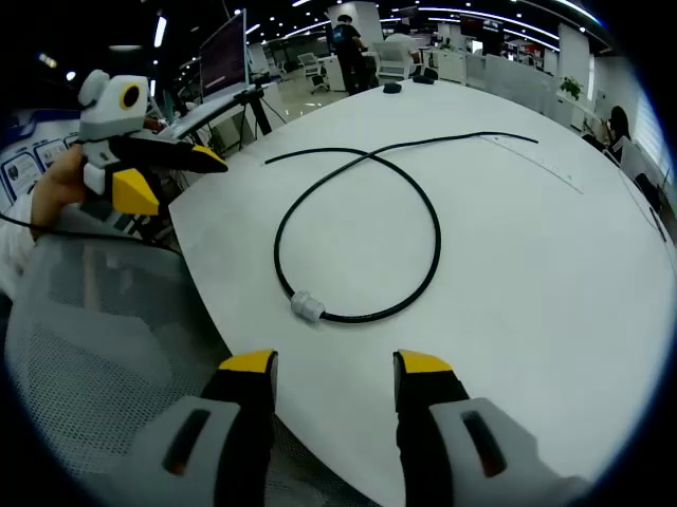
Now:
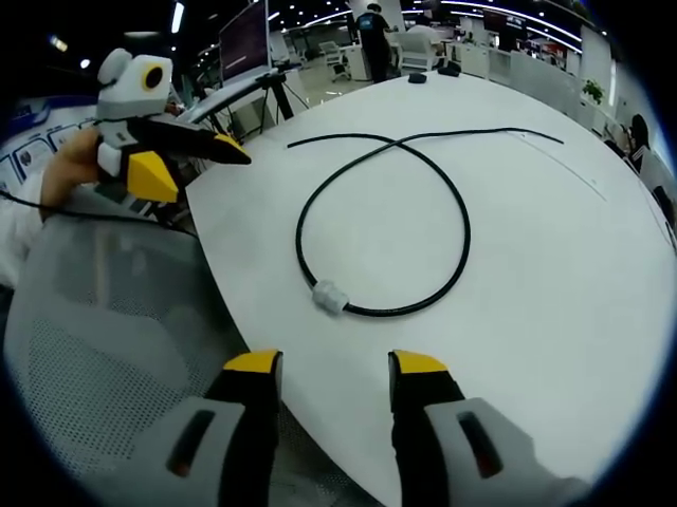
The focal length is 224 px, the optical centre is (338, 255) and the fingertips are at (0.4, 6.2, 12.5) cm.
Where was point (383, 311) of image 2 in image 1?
[357, 317]
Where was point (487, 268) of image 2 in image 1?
[460, 271]
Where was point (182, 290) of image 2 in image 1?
[168, 307]
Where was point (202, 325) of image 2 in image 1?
[188, 339]
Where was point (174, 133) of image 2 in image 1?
[154, 148]
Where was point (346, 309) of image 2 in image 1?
[323, 317]
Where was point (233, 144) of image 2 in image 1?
[211, 155]
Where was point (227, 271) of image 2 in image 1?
[211, 285]
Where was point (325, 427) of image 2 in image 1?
[313, 430]
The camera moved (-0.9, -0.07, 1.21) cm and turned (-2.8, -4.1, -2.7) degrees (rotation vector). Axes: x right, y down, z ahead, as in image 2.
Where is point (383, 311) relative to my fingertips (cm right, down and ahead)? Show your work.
Same point in image 1: (357, 317)
Lens distortion: small
With the camera's turn undone = (357, 317) rotated by (2.8, 4.1, 2.7) degrees = (370, 307)
Parallax in x = 370 - 383 = -13 px
Pixels from centre = 370 - 338 = 32 px
Depth = (focal length · move right - pixels from centre · move ahead) / parallax = (224 · (-0.9) - 32 · 1.21) / (-13) = (-201.6 - 38.72) / (-13) = -240.32 / (-13) = 18.5 cm
Right of the camera ≈ 3.8 cm
Down from the camera ≈ 4.8 cm
Offset = (right, down, depth) - fingertips = (3.8, 4.8, 18.5) - (0.4, 6.2, 12.5) = (3.4, -1.4, 6.0) cm
Is that point where the fingertips would close? no
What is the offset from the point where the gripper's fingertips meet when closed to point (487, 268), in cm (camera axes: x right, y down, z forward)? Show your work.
Same point in image 1: (460, 271)
Lens distortion: too large to triangulate
Depth ≈ 18.4 cm
Right of the camera ≈ 14.5 cm
Down from the camera ≈ 1.3 cm
Offset = (right, down, depth) - fingertips = (14.5, 1.3, 18.4) - (0.4, 6.2, 12.5) = (14.1, -4.9, 5.9) cm
Is that point where the fingertips would close? no
